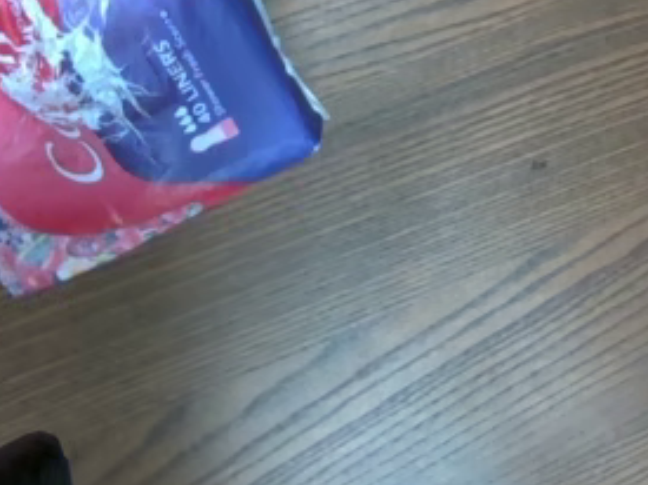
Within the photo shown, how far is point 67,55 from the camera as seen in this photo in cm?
25.2

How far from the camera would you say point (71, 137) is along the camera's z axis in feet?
0.856

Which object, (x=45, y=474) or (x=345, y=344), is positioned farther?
(x=345, y=344)

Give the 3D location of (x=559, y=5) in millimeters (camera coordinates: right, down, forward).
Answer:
(102, -103, 318)

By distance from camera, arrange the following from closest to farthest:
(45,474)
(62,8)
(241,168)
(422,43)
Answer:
1. (45,474)
2. (62,8)
3. (241,168)
4. (422,43)

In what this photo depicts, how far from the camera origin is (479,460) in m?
0.383

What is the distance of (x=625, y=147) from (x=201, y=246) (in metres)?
0.196

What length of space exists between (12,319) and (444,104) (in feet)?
0.651

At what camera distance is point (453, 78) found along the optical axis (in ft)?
1.062

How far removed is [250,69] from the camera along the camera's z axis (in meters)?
0.263

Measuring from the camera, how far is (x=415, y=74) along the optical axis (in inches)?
12.66

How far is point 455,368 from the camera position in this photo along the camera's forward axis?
36.6cm

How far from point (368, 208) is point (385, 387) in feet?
0.289

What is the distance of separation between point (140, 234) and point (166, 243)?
0.196 ft

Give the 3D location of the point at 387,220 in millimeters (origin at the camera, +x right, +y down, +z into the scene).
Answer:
(29, -10, 340)

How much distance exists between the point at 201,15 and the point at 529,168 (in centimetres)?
16.2

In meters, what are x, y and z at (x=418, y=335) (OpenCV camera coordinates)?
(0.045, 0.043, 0.358)

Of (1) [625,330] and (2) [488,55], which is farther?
(1) [625,330]

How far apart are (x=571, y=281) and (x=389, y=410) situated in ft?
0.351

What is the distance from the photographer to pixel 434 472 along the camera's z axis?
38.2 centimetres

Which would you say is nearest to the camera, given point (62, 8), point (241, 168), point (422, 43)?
point (62, 8)

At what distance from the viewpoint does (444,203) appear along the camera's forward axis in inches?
13.40

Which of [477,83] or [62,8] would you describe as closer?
[62,8]
